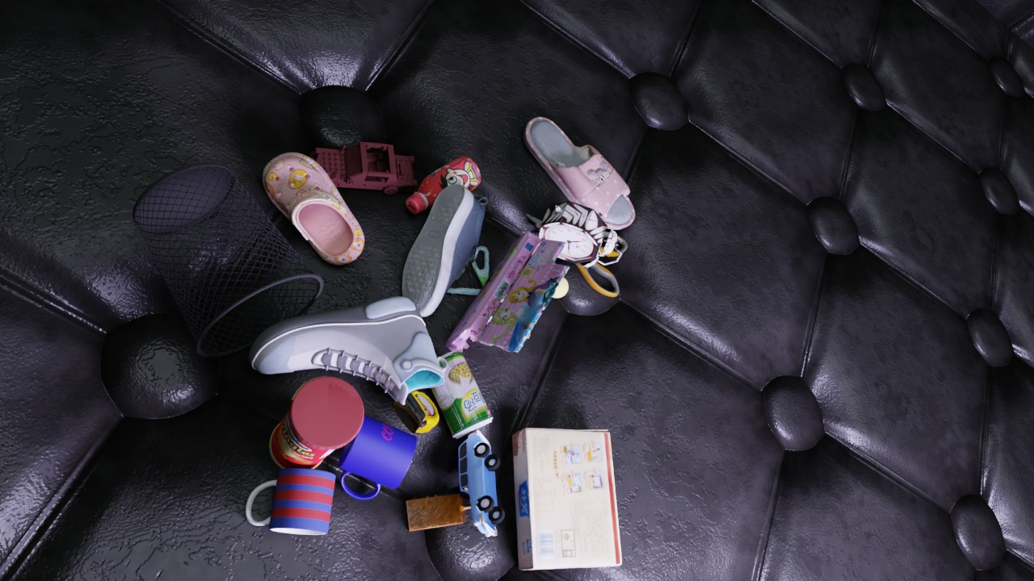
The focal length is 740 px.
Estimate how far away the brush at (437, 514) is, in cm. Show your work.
Opposite edges: (407, 516), (470, 507)
Real size across the view: about 9.4 cm
Apparent size = sqrt((470 - 407)^2 + (516 - 507)^2) = 64 px
Distance from the camera = focal length * real size / apparent size = 740 * 9.4 / 64 = 108.7 cm
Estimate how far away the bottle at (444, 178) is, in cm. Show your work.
Opposite edges: (405, 201), (479, 169)
Real size across the view: about 13.7 cm
Apparent size = sqrt((479 - 405)^2 + (201 - 169)^2) = 81 px
Distance from the camera = focal length * real size / apparent size = 740 * 13.7 / 81 = 125.2 cm
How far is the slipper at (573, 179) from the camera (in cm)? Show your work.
Opposite edges: (531, 118), (630, 225)
Real size across the view: about 27.6 cm
Apparent size = sqrt((630 - 531)^2 + (225 - 118)^2) = 146 px
Distance from the camera = focal length * real size / apparent size = 740 * 27.6 / 146 = 139.9 cm
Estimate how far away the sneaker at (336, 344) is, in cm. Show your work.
Opposite edges: (253, 369), (429, 333)
Real size across the view: about 25.2 cm
Apparent size = sqrt((429 - 253)^2 + (369 - 333)^2) = 180 px
Distance from the camera = focal length * real size / apparent size = 740 * 25.2 / 180 = 103.6 cm
